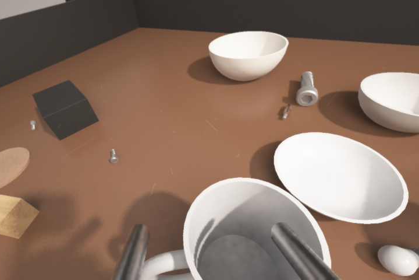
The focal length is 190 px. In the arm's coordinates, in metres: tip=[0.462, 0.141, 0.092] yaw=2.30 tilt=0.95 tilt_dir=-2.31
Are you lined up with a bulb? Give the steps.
Bulb: at (403, 259)
Going straight down, the gripper lands at: (213, 273)
Offset right in the image: about 0.149 m
Offset up in the image: about 0.001 m
Image right, in the arm's axes = (cos(yaw), sin(yaw)) = (cos(2.30), sin(2.30)) = (-0.666, 0.746)
Image up, in the arm's axes = (-sin(yaw), cos(yaw)) = (-0.746, -0.666)
Move = offset right * image right + offset up * image up = 0.149 * (-0.666, 0.746) + 0.001 * (-0.746, -0.666) = (-0.100, 0.110) m
Goal = tip + move = (0.462, 0.141) + (-0.100, 0.110) = (0.362, 0.251) m
Distance to move = sqrt((-0.100)^2 + 0.110^2) = 0.149 m
Lined up (within 0.02 m)? 0.149 >= 0.02, so no
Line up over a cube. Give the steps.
Cube: at (8, 216)
Going straight down, the gripper lands at: (213, 273)
Offset right in the image: about -0.220 m
Offset up in the image: about 0.057 m
Image right, in the arm's axes = (cos(yaw), sin(yaw)) = (cos(2.30), sin(2.30)) = (-0.666, 0.746)
Image up, in the arm's axes = (-sin(yaw), cos(yaw)) = (-0.746, -0.666)
Move = offset right * image right + offset up * image up = -0.220 * (-0.666, 0.746) + 0.057 * (-0.746, -0.666) = (0.104, -0.202) m
Goal = tip + move = (0.462, 0.141) + (0.104, -0.202) = (0.566, -0.061) m
Distance to move = sqrt(0.104^2 + (-0.202)^2) = 0.227 m
Lined up before moving (within 0.02 m)? 0.227 >= 0.02, so no
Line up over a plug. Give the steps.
Plug: at (287, 111)
Going straight down, the gripper lands at: (213, 273)
Offset right in the image: about 0.147 m
Offset up in the image: about 0.213 m
Image right, in the arm's axes = (cos(yaw), sin(yaw)) = (cos(2.30), sin(2.30)) = (-0.666, 0.746)
Image up, in the arm's axes = (-sin(yaw), cos(yaw)) = (-0.746, -0.666)
Move = offset right * image right + offset up * image up = 0.147 * (-0.666, 0.746) + 0.213 * (-0.746, -0.666) = (-0.257, -0.032) m
Goal = tip + move = (0.462, 0.141) + (-0.257, -0.032) = (0.205, 0.109) m
Distance to move = sqrt((-0.257)^2 + (-0.032)^2) = 0.259 m
Lined up before moving (within 0.02 m)? 0.259 >= 0.02, so no
